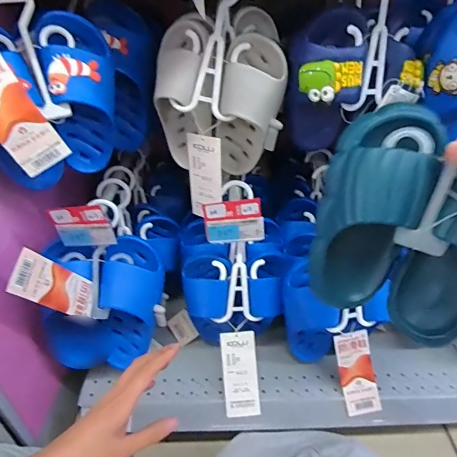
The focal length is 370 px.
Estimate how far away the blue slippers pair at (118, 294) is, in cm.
61.6
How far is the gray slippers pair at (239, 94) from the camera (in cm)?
54.1
